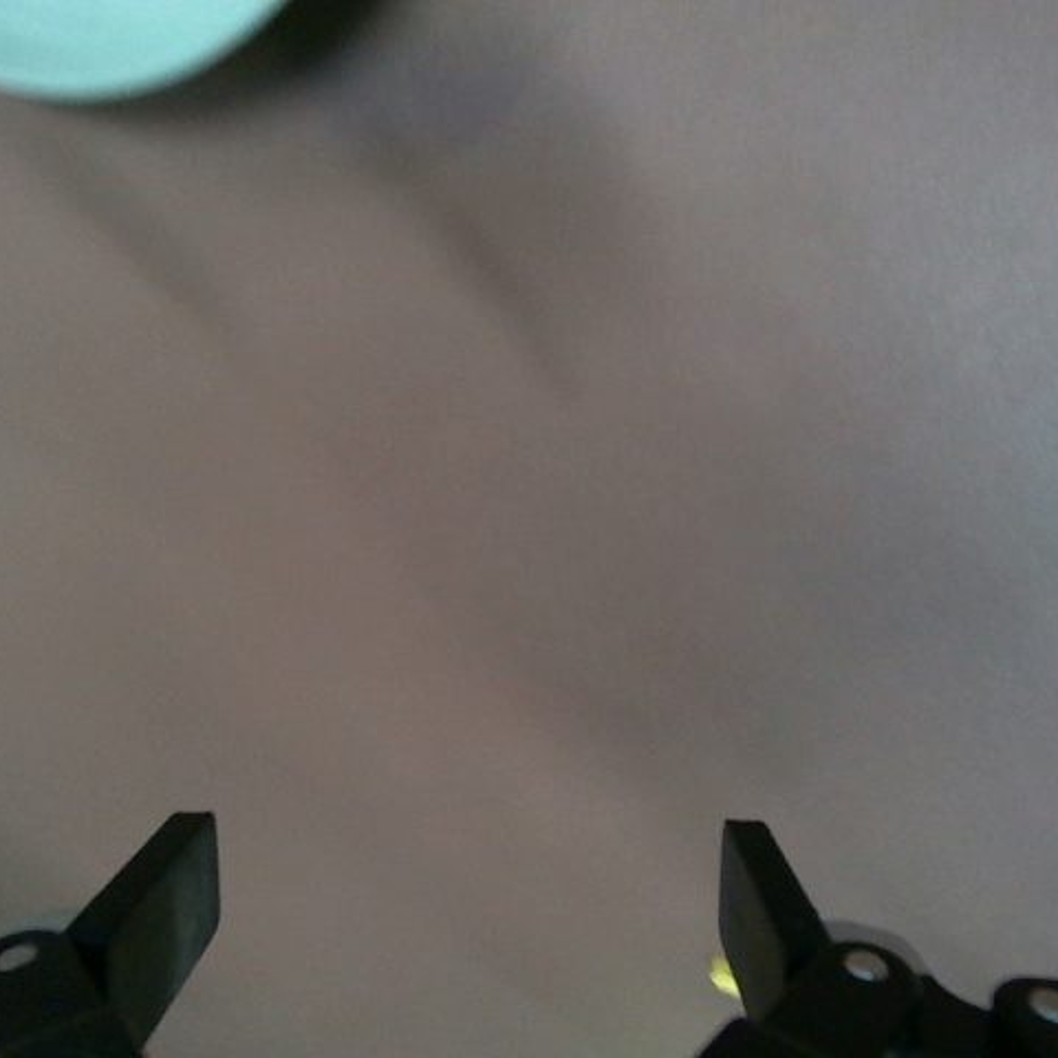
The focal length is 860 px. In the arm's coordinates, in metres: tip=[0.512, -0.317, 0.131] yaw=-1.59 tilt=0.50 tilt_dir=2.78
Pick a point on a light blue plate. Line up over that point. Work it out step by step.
Light blue plate: pixel (49, 49)
Where the gripper would land: (568, 506)
Offset right in the image ≈ -0.129 m
Offset up in the image ≈ 0.134 m
Image right, in the arm's axes = (cos(yaw), sin(yaw)) = (cos(-1.59), sin(-1.59)) = (-0.019, -1.000)
Image up, in the arm's axes = (-sin(yaw), cos(yaw)) = (1.000, -0.019)
Move = offset right * image right + offset up * image up = -0.129 * (-0.019, -1.000) + 0.134 * (1.000, -0.019) = (0.136, 0.126) m
Goal = tip + move = (0.512, -0.317) + (0.136, 0.126) = (0.648, -0.191) m
Length of the move = sqrt(0.136^2 + 0.126^2) = 0.185 m
Lined up before the move (within 0.02 m)? 0.185 >= 0.02, so no
